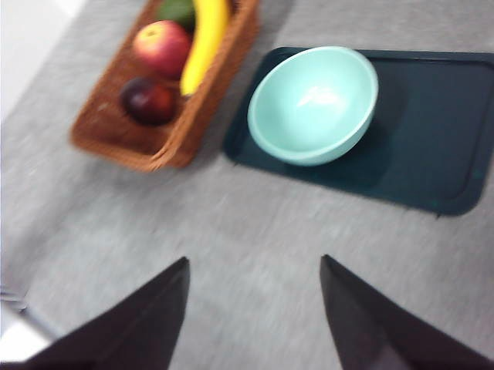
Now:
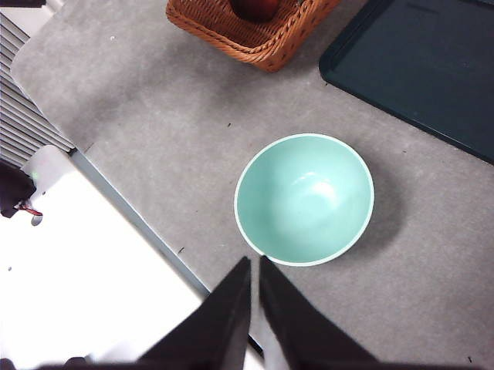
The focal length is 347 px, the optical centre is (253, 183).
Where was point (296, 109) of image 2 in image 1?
[212, 197]
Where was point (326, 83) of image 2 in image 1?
[235, 165]
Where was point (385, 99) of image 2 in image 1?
[288, 167]
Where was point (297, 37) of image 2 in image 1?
[196, 130]
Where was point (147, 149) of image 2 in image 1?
[80, 279]
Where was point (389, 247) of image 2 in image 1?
hidden
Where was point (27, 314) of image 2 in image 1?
out of view
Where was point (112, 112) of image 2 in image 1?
[42, 248]
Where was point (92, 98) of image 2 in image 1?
[22, 239]
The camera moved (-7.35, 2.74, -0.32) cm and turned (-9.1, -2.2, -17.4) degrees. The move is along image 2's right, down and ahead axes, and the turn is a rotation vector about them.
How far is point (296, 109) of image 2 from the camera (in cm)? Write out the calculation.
In image 1: (212, 197)
Lens distortion: small
Corrected for the turn = (212, 197) rotated by (9.1, 2.2, 17.4) degrees = (231, 132)
Disparity in x = 231 - 296 = -65 px
Pixels from centre = 231 - 253 = -22 px
Depth = (focal length * move right - pixels from centre * move ahead) / disparity = (347 * (-7.35) - (-22) * (-0.32)) / (-65) = (-2550.45 - 7.04) / (-65) = -2557.49 / (-65) = 39.3 cm
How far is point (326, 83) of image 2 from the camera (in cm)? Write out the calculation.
In image 1: (235, 165)
Lens distortion: small
Corrected for the turn = (235, 165) rotated by (9.1, 2.2, 17.4) degrees = (263, 107)
Disparity in x = 263 - 326 = -63 px
Pixels from centre = 263 - 253 = 10 px
Depth = (focal length * move right - pixels from centre * move ahead) / disparity = (347 * (-7.35) - 10 * (-0.32)) / (-63) = (-2550.45 - (-3.2)) / (-63) = -2547.25 / (-63) = 40.4 cm
